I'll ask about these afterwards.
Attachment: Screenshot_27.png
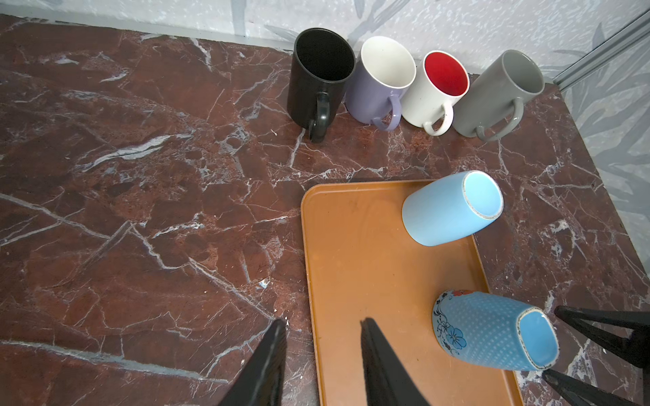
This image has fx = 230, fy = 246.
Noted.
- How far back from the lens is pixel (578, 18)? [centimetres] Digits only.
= 47.0
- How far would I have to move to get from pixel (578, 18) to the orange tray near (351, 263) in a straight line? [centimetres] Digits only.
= 67.0
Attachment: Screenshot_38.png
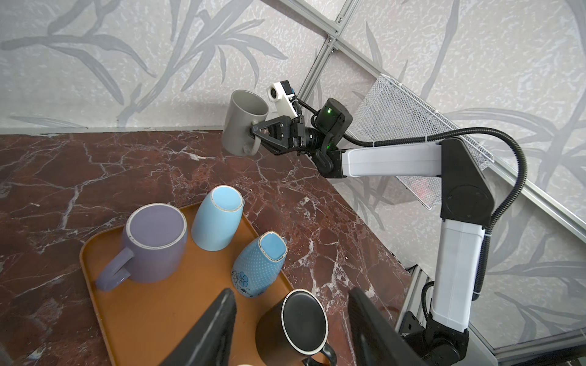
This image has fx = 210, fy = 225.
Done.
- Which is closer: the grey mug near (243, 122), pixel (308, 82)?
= grey mug near (243, 122)
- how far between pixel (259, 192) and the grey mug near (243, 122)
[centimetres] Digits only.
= 20.6
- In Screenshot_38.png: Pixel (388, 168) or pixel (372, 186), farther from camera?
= pixel (372, 186)
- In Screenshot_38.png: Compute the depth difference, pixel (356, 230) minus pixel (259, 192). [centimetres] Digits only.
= 10.5
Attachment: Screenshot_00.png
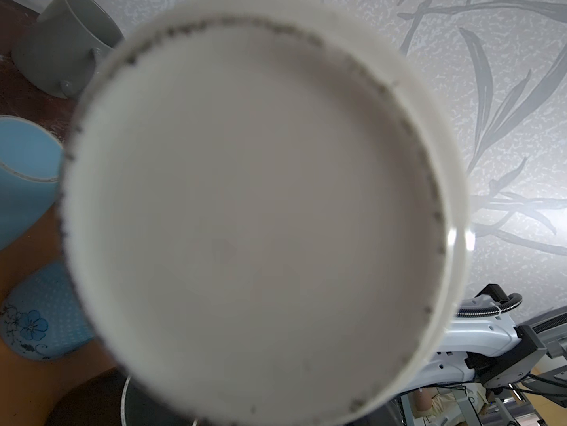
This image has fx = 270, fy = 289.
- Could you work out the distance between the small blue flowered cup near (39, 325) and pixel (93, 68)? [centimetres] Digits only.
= 30.0
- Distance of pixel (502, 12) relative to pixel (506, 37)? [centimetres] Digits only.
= 5.2
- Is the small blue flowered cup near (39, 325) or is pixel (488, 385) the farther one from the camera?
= pixel (488, 385)
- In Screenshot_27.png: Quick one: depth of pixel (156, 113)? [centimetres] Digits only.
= 31.2
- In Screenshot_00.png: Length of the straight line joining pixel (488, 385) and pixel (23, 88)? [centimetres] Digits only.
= 74.6
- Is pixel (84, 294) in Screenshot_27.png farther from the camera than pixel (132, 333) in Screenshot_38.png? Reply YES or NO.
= NO.
